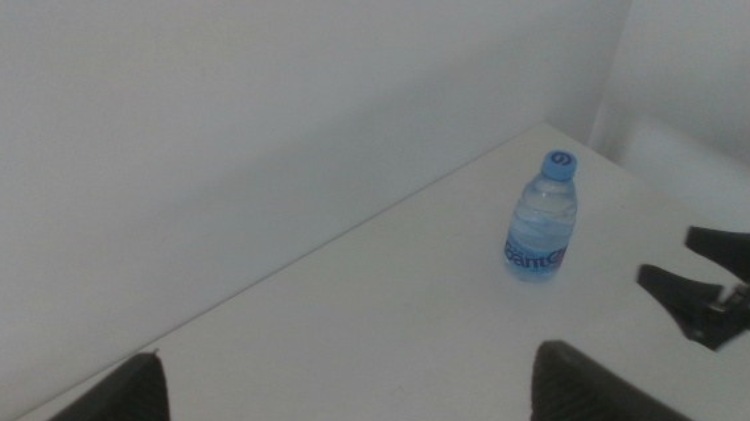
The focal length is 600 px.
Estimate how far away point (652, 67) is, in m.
0.891
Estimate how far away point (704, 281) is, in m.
0.685
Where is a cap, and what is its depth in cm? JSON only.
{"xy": [560, 160], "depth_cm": 60.1}
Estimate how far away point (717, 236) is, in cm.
54.8
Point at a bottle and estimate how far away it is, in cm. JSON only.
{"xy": [545, 209], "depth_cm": 61.2}
